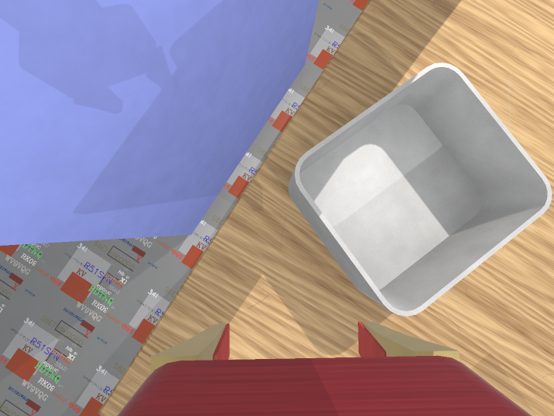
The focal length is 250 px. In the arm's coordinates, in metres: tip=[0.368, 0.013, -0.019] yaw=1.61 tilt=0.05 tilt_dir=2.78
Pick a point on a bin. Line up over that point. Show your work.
Bin: pixel (418, 189)
Where the gripper would land: (284, 298)
Gap right in the picture: about 0.114 m
Gap up in the picture: about 0.088 m
Picture right, in the arm's axes = (cos(yaw), sin(yaw)) = (cos(1.61), sin(1.61)) = (-0.039, 0.999)
Picture up, in the arm's axes = (-sin(yaw), cos(yaw)) = (-0.999, -0.039)
Move = gap right * picture right + gap up * picture up = 0.114 * (-0.039, 0.999) + 0.088 * (-0.999, -0.039) = (-0.092, 0.110) m
New position = tip + move = (0.368, 0.013) + (-0.092, 0.110) = (0.276, 0.123) m
Length of the move = sqrt((-0.092)^2 + 0.110^2) = 0.143 m
Lined up before the move (within 0.02 m)? 0.143 >= 0.02, so no
